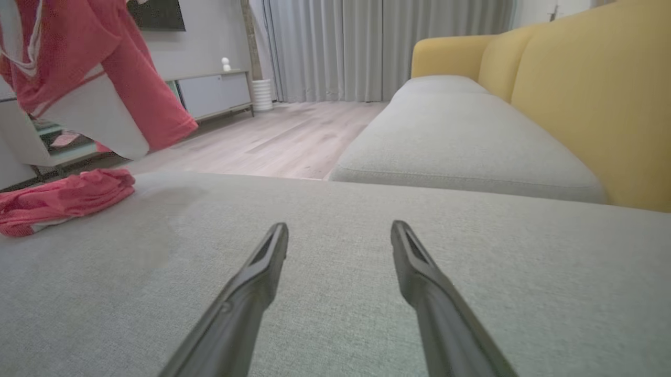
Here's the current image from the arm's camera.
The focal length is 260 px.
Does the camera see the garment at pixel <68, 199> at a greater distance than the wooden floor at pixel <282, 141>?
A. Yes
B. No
B.

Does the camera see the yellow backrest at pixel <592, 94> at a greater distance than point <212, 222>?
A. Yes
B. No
A.

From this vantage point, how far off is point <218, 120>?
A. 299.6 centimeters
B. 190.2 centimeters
A.

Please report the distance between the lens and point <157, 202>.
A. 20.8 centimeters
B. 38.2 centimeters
B.

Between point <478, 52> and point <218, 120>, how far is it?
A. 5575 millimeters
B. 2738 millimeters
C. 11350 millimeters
B.

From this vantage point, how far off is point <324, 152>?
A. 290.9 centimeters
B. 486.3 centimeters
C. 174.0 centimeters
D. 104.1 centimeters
C.

